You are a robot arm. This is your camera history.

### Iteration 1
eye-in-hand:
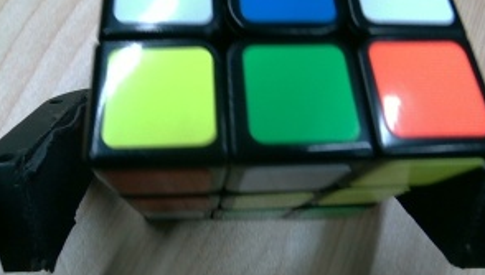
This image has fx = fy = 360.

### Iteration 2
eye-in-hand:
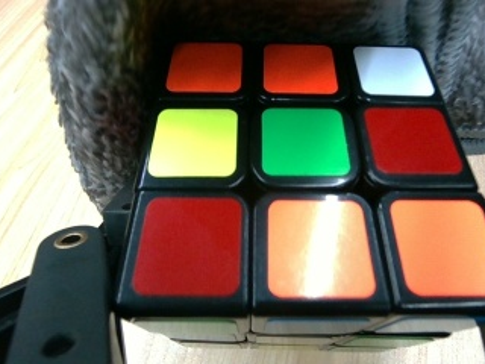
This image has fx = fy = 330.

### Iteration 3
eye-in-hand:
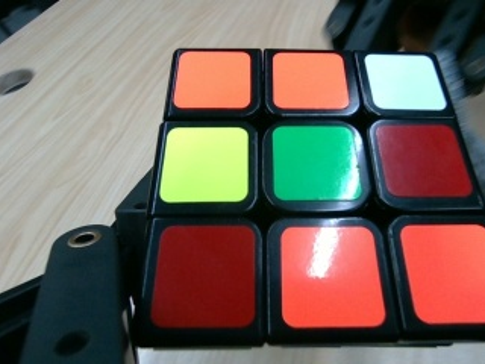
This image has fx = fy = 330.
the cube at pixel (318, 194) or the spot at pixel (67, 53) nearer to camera The cube at pixel (318, 194)
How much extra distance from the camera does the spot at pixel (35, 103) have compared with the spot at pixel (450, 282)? 29.6 cm
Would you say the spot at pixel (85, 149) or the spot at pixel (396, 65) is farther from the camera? The spot at pixel (85, 149)
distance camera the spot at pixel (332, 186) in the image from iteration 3 7.0 cm
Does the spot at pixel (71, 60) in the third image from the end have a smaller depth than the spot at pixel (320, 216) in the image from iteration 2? Nope
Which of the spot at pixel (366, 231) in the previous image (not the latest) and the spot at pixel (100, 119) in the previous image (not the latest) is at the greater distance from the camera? The spot at pixel (100, 119) in the previous image (not the latest)
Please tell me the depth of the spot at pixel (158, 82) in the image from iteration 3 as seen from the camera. 34.4 cm
